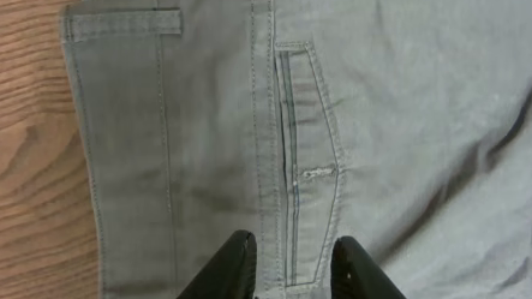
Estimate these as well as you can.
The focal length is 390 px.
Input: Does the stitched pocket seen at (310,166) have a width above 0.61 in?
Output: Yes.
Input: Which horizontal direction in the frame leads the grey garment seen at (398,88) to the stitched pocket?
Output: Left.
Input: Is the stitched pocket down or up from the grey garment seen at (398,88) as it appears in the image?
Output: Down.
